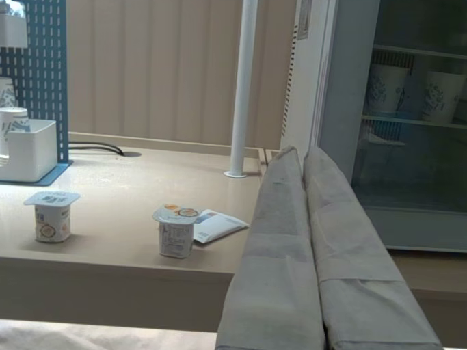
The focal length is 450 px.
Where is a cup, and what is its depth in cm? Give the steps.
Pixel: (443, 83)
Edges: (439, 123), (447, 73)
Apparent size = √((447 - 439)² + (123 - 73)²) = 51 px
True size ≈ 7.8 cm
Depth = focal length × true size / apparent size = 450 × 7.8 / 51 = 68.8 cm
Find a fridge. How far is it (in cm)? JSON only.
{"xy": [440, 27], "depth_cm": 66.5}
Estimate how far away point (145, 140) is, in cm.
125.5
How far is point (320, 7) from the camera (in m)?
0.693
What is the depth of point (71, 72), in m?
1.201
